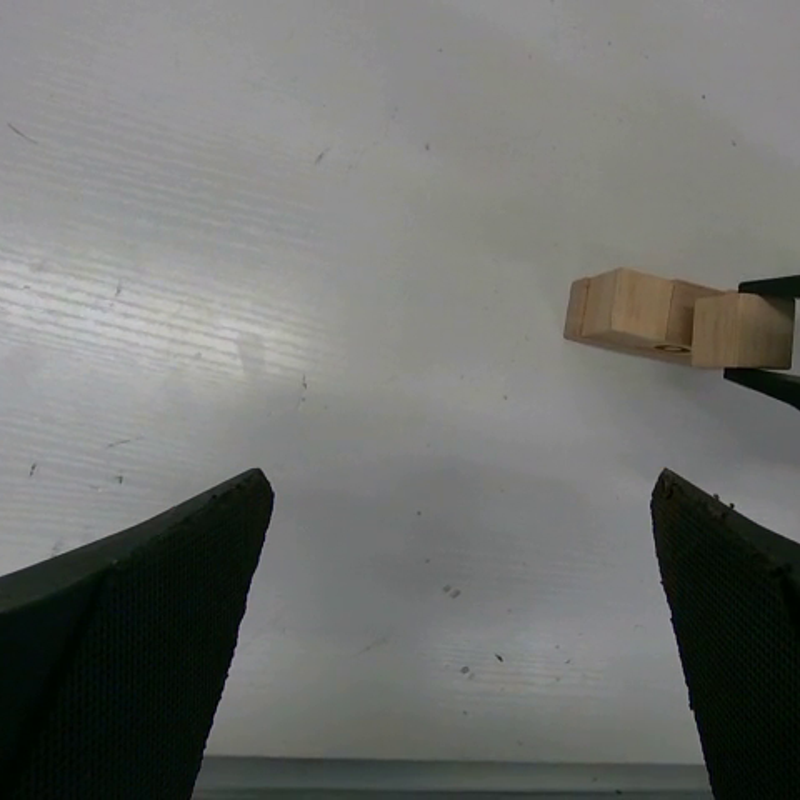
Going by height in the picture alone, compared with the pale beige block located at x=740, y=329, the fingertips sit lower.
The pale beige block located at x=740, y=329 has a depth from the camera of 10 inches.
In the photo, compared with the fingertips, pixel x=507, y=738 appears lower.
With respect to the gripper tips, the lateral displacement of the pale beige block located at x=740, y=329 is 4 inches right.
